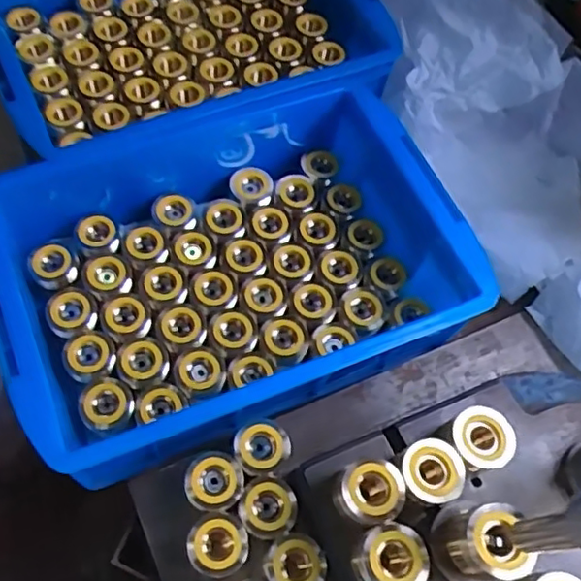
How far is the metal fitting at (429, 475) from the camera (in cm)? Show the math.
Edge pixels: (432, 438), (432, 504)
Actual size ≈ 4.4 cm
Apparent size = 504 - 438 = 66 px
Focal length ≈ 600 px
Distance = focal length · actual size / apparent size = 600 · 4.4 / 66 = 40.0 cm
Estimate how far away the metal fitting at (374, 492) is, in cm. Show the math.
Edge pixels: (333, 494), (406, 494)
Actual size ≈ 4.7 cm
Apparent size = 406 - 333 = 73 px
Distance = focal length · actual size / apparent size = 600 · 4.7 / 73 = 38.6 cm
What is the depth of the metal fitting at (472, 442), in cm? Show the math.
Edge pixels: (459, 412), (508, 464)
Actual size ≈ 4.9 cm
Apparent size = √((508 - 459)² + (464 - 412)²) = 71 px
Distance = focal length · actual size / apparent size = 600 · 4.9 / 71 = 41.4 cm
